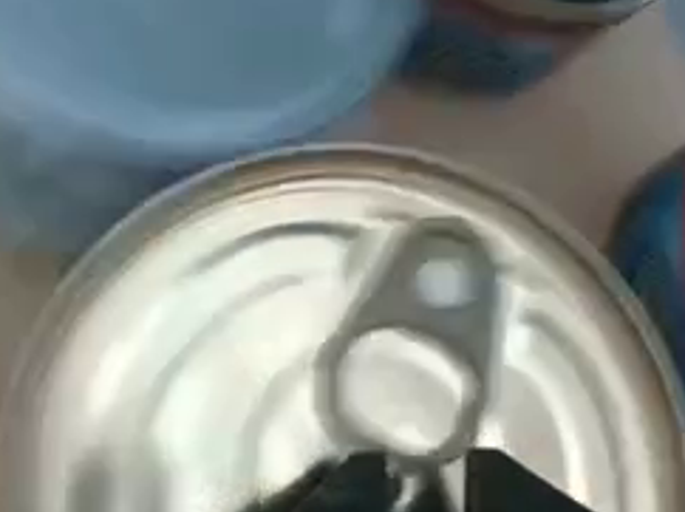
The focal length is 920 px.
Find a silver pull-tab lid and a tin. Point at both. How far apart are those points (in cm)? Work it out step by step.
Silver pull-tab lid: at (423, 306), depth ~ 11.9 cm
Tin: at (208, 377), depth ~ 11.3 cm
Gap in the image plane ~ 2.8 cm
Depth gap = 11.9 - 11.3 = 0.6 cm
Straight-line distance = sqrt(gap in the image plane**2 + depth gap**2) = sqrt(2.8**2 + 0.6**2) = 2.9 cm
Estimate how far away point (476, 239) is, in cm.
12.3
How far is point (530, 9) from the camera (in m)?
0.189
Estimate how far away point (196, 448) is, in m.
0.111
